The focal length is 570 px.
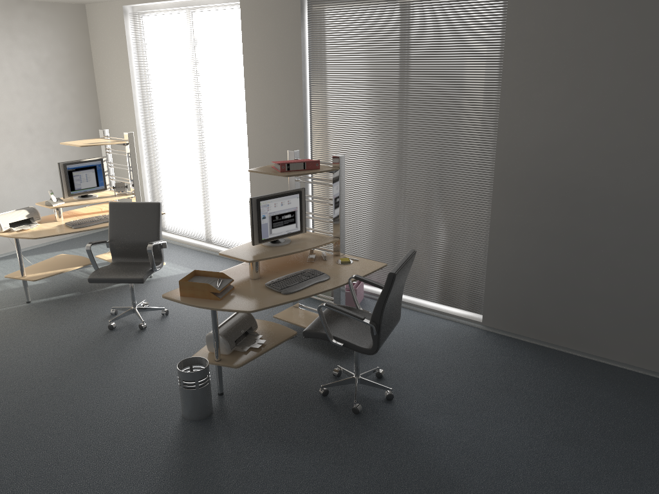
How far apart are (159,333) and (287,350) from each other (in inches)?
47.5

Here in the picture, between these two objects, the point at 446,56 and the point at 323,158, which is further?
the point at 323,158

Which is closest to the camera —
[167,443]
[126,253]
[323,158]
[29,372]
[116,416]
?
[167,443]

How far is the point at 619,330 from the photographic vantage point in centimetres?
437

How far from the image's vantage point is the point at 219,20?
6284 mm

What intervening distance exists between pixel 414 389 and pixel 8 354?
3.31 m

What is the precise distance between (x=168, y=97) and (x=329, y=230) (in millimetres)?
2741

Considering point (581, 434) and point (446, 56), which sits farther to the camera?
point (446, 56)

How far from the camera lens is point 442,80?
4.78m

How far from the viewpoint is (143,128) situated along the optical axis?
7.42 meters

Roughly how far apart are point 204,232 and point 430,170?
330cm

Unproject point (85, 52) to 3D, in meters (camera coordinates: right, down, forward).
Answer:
(-3.20, -2.55, 7.48)

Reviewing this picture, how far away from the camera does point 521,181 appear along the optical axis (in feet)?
14.9

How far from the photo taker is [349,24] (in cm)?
518

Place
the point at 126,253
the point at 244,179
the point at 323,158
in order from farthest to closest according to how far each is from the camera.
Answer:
1. the point at 244,179
2. the point at 323,158
3. the point at 126,253

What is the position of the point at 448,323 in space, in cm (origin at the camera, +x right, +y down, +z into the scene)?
(108, 70, 517)

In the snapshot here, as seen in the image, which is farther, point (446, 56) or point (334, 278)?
point (446, 56)

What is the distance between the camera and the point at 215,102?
6.64m

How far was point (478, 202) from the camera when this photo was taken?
16.0 feet

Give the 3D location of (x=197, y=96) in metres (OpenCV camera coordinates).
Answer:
(-1.53, -1.75, 6.63)

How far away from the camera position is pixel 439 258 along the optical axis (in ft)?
17.2

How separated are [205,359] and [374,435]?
123 centimetres

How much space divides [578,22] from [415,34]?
4.37 feet
